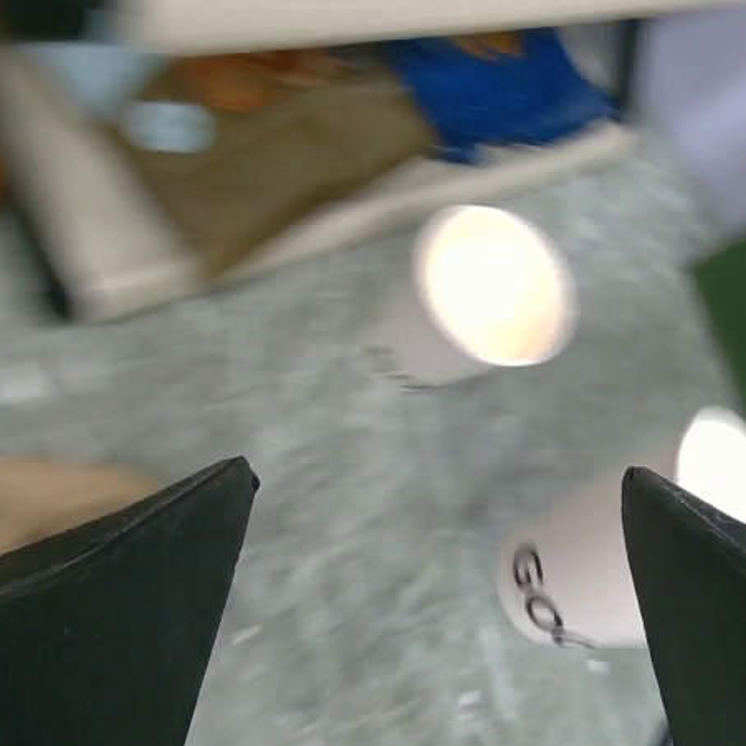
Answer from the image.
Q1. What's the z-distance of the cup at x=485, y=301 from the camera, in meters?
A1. 0.355

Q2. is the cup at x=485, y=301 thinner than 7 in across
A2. Yes

